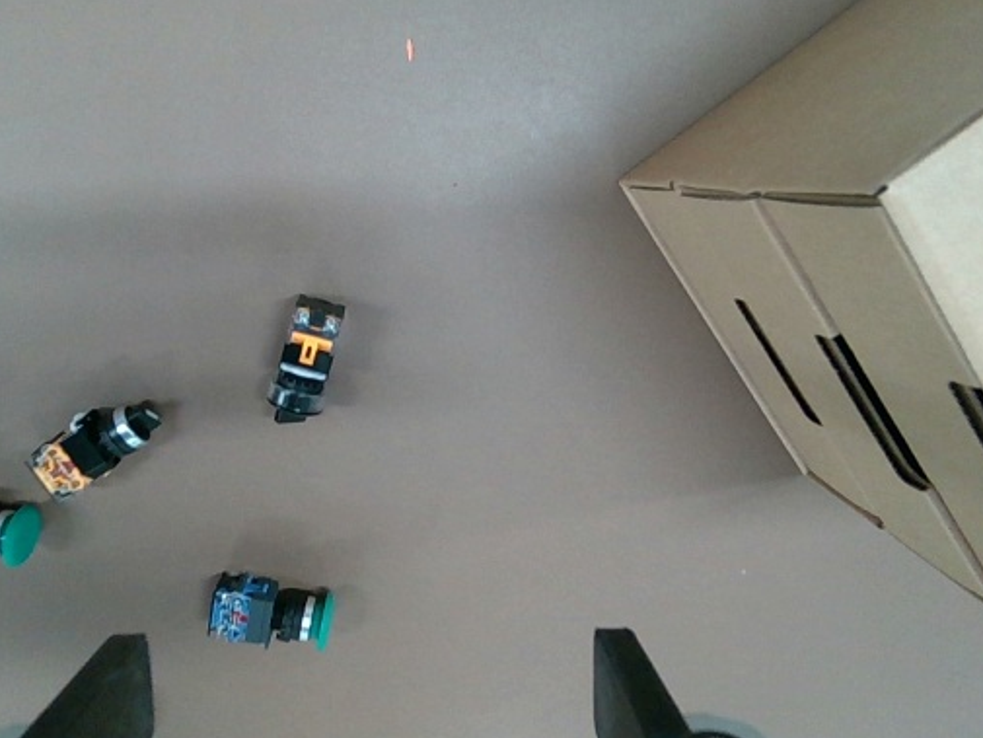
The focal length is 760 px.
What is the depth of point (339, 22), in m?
0.427
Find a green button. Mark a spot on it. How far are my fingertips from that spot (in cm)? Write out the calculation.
Where the fingertips would meet: at (373, 643), depth ≈ 16.4 cm
Green button: at (22, 530), depth ≈ 47.0 cm
Ahead = object depth - fingertip depth = 47.0 - 16.4 = 30.6 cm
Right of the fingertips ≈ -24.1 cm
Down from the fingertips ≈ 4.2 cm
Straight-line distance = √(ahead² + right² + down²) = √(30.6² + (-24.1)² + 4.2²) = 39.2 cm
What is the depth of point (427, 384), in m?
0.484
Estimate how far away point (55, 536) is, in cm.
49.5
